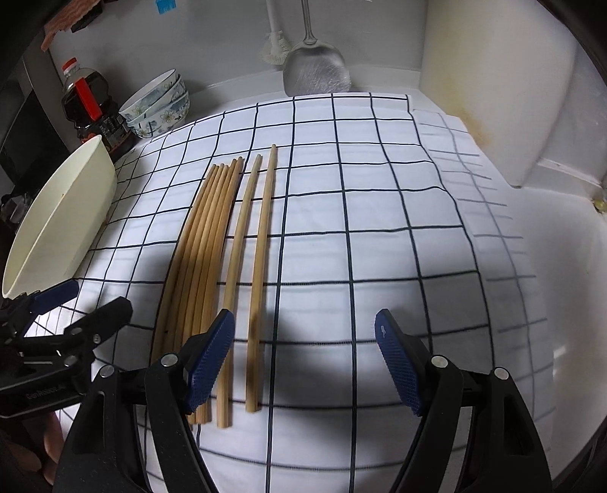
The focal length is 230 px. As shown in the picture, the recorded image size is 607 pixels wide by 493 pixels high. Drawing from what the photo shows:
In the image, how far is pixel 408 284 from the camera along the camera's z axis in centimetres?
14.1

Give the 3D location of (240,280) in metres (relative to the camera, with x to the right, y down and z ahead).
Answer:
(-0.045, 0.015, 0.157)

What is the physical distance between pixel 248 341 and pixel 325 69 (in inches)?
12.86

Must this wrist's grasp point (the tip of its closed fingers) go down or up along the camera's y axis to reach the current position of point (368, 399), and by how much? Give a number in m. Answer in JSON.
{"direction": "down", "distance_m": 0.043}

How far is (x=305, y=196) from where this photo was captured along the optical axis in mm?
187

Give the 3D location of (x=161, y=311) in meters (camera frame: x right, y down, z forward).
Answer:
(-0.108, 0.040, 0.149)

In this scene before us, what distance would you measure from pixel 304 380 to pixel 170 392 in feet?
0.271

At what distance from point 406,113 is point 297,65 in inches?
6.11

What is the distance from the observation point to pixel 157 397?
52 mm

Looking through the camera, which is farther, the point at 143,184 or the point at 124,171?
the point at 124,171

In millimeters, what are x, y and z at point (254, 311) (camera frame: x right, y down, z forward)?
(-32, 34, 144)

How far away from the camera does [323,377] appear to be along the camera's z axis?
0.395 feet

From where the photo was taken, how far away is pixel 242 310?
0.481 ft

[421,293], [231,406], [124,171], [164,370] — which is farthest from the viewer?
[124,171]

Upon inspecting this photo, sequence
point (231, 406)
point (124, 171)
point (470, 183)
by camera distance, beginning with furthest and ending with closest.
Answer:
1. point (124, 171)
2. point (470, 183)
3. point (231, 406)

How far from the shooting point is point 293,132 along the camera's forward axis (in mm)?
237

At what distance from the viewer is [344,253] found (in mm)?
159

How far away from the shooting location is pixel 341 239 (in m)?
0.164

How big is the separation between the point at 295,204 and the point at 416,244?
98 mm

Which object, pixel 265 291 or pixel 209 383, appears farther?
pixel 265 291

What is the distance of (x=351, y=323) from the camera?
0.442ft

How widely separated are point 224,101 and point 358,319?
0.421m

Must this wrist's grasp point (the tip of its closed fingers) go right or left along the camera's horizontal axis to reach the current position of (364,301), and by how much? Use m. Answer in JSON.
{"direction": "right", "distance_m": 0.036}

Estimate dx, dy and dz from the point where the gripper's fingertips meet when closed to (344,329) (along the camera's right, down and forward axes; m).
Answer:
(0.022, 0.006, 0.004)

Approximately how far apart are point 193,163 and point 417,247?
253 mm

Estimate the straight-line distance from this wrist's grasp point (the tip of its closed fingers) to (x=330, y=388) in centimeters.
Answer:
4.1

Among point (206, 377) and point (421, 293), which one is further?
point (421, 293)
